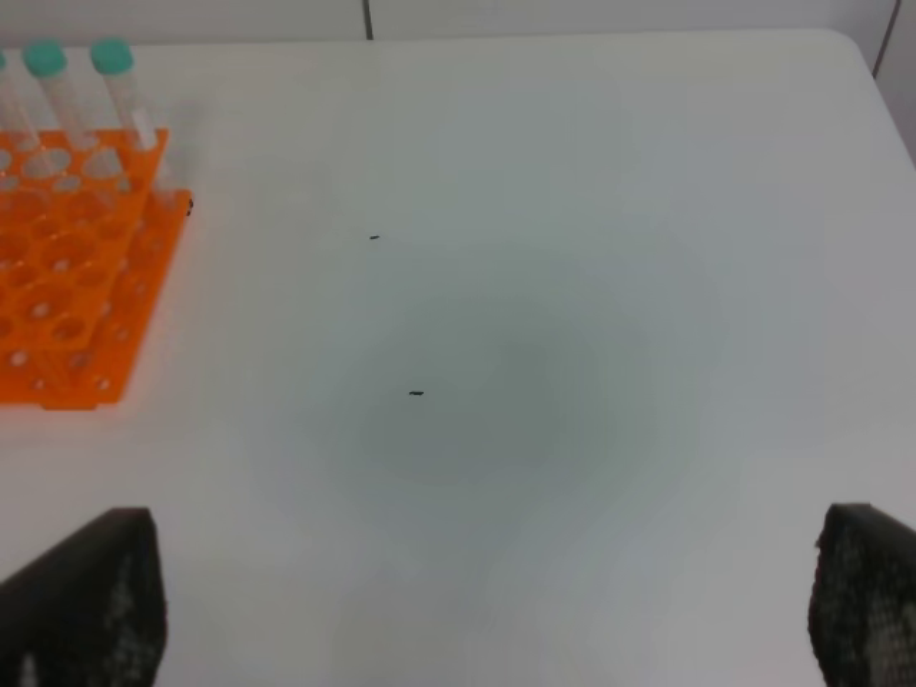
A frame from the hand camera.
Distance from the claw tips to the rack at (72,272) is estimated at 39.7 cm.
